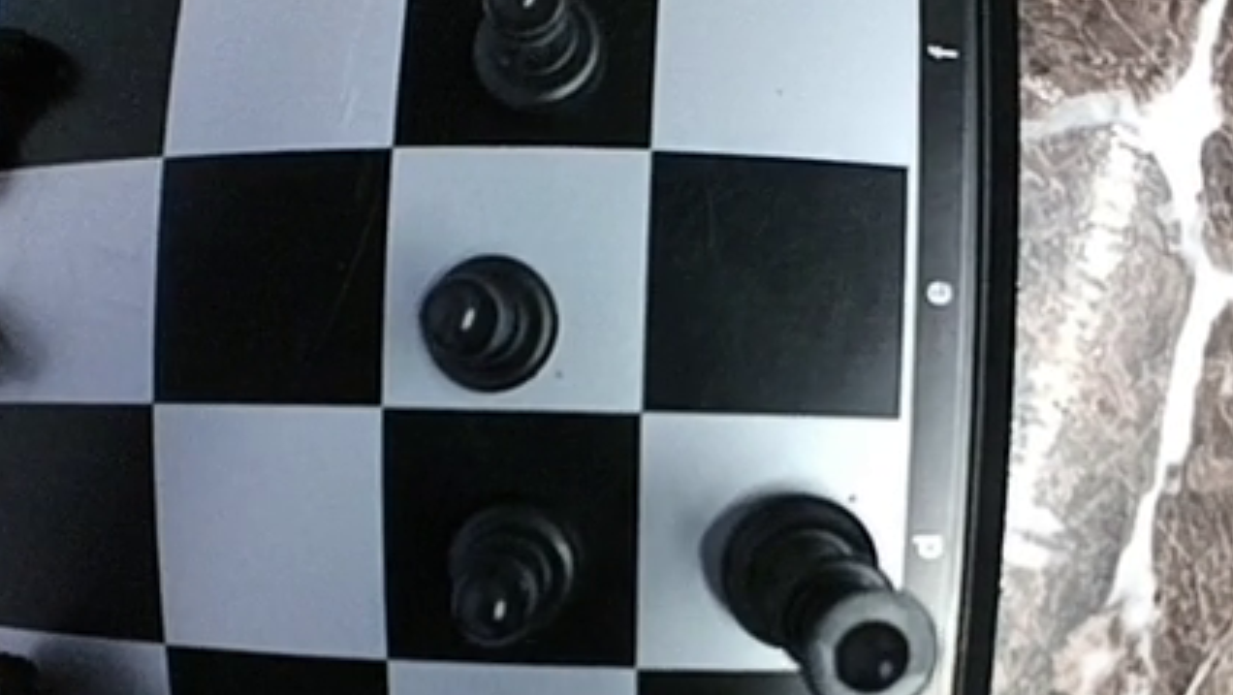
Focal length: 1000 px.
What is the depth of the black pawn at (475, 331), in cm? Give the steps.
Actual span ≈ 1.5 cm
Edges: (430, 354), (550, 294)
Span in pixels = √((550 − 430)² + (354 − 294)²) = 134 px
Depth = focal length × actual span ÷ span in pixels = 1000 × 1.5 ÷ 134 = 11.2 cm
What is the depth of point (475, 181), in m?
0.114
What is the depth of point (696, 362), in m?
0.118
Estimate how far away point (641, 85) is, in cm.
11.4
